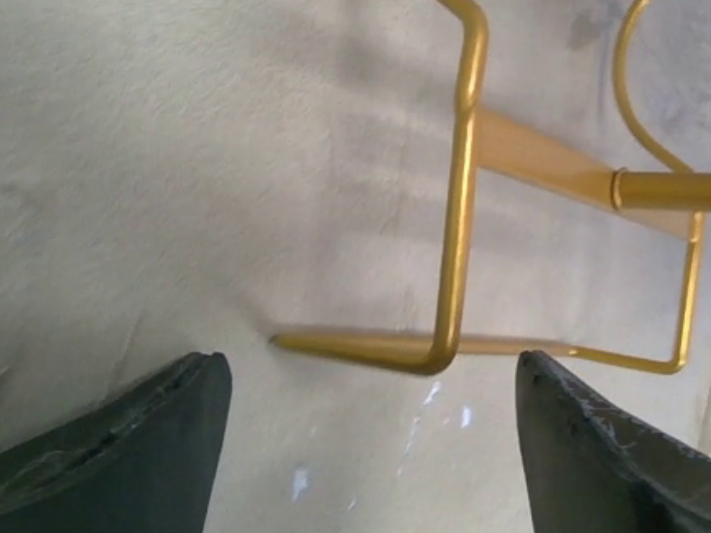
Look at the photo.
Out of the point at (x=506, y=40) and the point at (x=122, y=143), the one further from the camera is the point at (x=506, y=40).
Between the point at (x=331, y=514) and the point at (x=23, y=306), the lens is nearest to the point at (x=23, y=306).
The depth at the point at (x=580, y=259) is 27.8 cm.
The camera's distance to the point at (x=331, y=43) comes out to 17.3 cm.
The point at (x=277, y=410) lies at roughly 17.2 cm from the camera.
